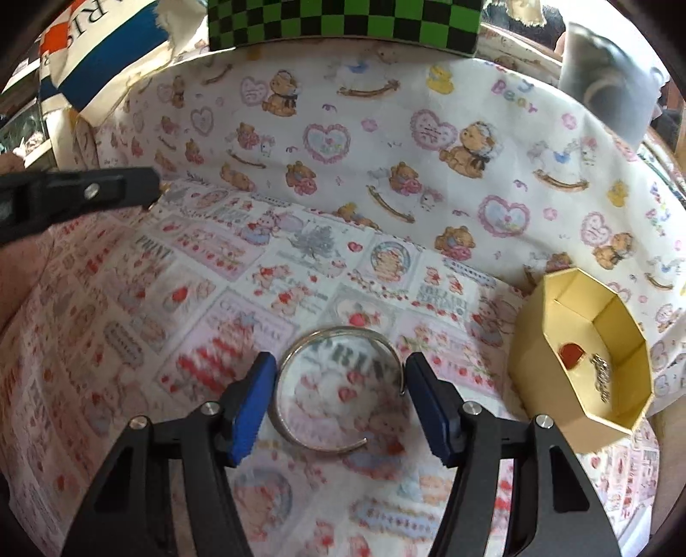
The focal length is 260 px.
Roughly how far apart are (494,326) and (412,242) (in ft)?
0.285

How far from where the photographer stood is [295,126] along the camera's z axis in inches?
6.38

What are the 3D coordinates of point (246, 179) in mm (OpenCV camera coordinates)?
(-88, -101, 218)

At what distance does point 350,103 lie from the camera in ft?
0.447

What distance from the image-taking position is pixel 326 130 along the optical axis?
0.157 meters

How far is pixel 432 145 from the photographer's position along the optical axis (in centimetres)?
13.5

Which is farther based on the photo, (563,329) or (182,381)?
(563,329)

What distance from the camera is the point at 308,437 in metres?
0.104

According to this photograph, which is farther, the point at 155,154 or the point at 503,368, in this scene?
the point at 155,154

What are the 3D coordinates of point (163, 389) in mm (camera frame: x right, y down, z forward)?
(-93, 52, 107)

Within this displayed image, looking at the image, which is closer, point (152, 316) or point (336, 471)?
point (336, 471)

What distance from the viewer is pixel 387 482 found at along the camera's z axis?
9.0cm

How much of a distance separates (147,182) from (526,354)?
212mm

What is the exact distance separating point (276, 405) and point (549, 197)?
19.6 cm

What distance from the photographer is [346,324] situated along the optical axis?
5.70 inches

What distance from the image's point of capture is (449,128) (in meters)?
0.123

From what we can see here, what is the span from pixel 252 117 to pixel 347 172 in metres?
0.091

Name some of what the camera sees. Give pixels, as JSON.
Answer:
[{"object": "silver open bangle", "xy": [338, 386]}, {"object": "gold octagonal box", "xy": [600, 424]}]
